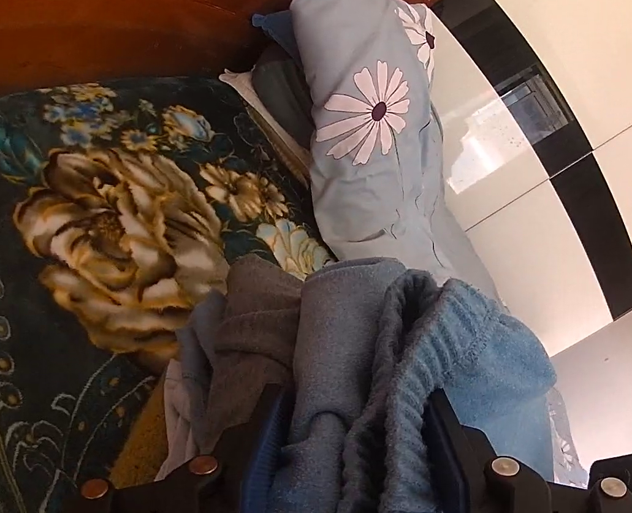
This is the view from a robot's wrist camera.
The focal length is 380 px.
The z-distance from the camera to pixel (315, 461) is 0.09 m.
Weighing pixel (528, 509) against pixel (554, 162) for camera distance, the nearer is pixel (528, 509).
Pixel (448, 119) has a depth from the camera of 1.62 m.
